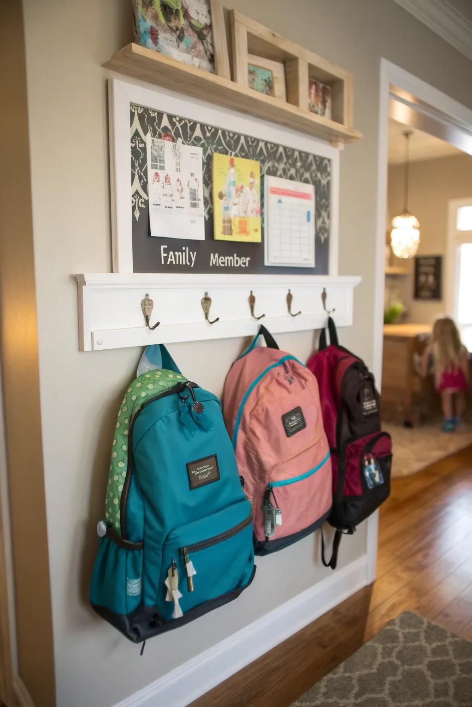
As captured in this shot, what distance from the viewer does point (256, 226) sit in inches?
63.4

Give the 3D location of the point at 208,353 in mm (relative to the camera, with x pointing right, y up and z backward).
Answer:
(-80, 1, -1560)

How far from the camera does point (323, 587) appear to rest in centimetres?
201

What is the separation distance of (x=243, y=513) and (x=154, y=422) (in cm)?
34

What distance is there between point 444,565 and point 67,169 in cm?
221

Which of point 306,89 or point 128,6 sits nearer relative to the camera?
point 128,6

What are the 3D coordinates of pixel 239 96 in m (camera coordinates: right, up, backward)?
(0.01, 0.66, -1.41)

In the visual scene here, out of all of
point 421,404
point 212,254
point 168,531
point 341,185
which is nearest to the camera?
point 168,531

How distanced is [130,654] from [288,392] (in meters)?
0.81

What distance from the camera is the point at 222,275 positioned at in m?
1.51

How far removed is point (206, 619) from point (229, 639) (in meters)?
0.14

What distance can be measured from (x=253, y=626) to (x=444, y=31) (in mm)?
2484

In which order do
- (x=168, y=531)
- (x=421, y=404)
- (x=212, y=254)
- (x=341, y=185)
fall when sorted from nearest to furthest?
(x=168, y=531) < (x=212, y=254) < (x=341, y=185) < (x=421, y=404)

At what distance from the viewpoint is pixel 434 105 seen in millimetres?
2348

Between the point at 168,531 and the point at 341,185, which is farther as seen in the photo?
the point at 341,185

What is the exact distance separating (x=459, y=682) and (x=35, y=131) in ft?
6.34

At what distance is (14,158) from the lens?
1222 millimetres

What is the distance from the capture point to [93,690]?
1.35 metres

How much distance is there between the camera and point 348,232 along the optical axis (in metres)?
1.98

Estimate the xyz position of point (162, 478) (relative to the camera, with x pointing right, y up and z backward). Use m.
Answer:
(-0.16, -0.27, -1.18)

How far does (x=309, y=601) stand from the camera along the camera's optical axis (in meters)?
1.95

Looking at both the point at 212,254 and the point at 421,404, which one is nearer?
the point at 212,254

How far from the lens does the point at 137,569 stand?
1187mm
